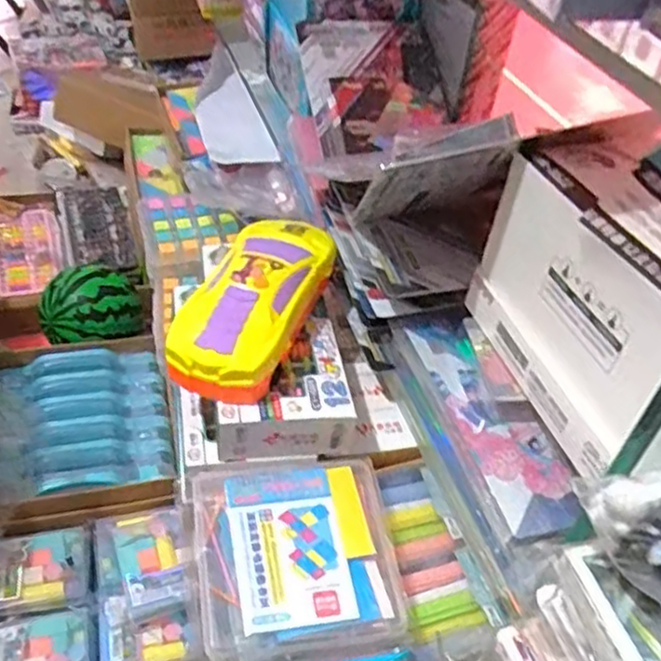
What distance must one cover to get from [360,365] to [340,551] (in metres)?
0.22

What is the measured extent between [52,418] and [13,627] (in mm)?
269

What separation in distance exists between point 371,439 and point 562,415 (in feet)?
0.60

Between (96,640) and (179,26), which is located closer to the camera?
(96,640)

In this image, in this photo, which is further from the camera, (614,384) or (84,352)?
(84,352)

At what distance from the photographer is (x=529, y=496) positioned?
1.584 feet

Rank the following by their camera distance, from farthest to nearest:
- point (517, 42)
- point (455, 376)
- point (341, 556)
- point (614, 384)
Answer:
point (517, 42)
point (455, 376)
point (341, 556)
point (614, 384)

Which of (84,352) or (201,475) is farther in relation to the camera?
(84,352)

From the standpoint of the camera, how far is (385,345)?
623mm

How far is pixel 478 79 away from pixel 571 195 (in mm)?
408

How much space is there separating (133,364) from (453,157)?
2.137 feet

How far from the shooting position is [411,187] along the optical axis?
52.4 cm

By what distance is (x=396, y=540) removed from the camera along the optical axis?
21.99 inches

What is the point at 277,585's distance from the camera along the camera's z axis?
18.92 inches

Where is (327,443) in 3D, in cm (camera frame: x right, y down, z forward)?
(-0.3, 9.1, 55.6)

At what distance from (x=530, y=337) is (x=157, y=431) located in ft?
1.83

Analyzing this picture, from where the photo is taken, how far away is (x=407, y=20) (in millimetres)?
908

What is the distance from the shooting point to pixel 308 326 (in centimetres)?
61.6

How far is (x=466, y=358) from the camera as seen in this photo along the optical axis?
22.60 inches

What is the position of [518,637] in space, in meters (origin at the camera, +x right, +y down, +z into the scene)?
(0.118, 0.193, 0.436)

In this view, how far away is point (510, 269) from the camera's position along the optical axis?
52.6 cm

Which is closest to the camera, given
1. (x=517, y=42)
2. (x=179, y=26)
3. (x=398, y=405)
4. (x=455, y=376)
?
(x=455, y=376)

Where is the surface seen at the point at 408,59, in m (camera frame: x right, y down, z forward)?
(0.090, -0.318, 0.864)
